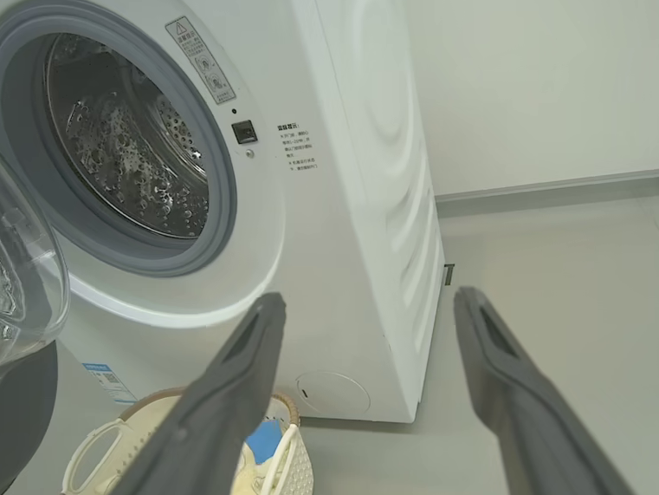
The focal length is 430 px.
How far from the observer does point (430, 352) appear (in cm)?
72.5

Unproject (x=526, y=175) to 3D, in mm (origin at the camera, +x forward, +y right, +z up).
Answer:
(973, 462, 169)

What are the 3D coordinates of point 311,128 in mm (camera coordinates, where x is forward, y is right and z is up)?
(387, -16, 106)

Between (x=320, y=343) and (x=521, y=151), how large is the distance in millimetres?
687

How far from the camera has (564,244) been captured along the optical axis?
870 millimetres

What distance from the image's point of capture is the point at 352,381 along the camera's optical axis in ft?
1.881

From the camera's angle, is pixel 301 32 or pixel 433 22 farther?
pixel 433 22

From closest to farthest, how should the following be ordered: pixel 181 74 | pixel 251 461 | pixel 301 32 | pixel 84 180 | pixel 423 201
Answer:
1. pixel 301 32
2. pixel 181 74
3. pixel 251 461
4. pixel 84 180
5. pixel 423 201

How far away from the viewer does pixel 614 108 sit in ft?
2.761

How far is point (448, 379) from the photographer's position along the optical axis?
2.190 ft

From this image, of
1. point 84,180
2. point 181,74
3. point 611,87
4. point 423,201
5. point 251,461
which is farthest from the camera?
point 611,87

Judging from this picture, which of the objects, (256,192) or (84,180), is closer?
(256,192)

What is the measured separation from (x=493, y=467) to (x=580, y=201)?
727 millimetres

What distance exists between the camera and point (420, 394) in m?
0.621

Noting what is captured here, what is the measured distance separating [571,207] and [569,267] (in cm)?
24.8

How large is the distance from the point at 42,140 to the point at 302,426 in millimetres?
534

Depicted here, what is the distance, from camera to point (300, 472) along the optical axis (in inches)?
20.49

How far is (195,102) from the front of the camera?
426mm

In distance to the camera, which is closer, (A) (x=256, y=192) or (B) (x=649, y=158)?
(A) (x=256, y=192)

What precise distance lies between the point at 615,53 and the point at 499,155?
29.8 cm

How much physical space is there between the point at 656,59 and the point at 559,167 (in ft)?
0.900

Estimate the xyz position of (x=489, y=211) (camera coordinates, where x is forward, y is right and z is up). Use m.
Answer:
(1.076, 0.413, 0.091)

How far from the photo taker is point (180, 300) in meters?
0.616
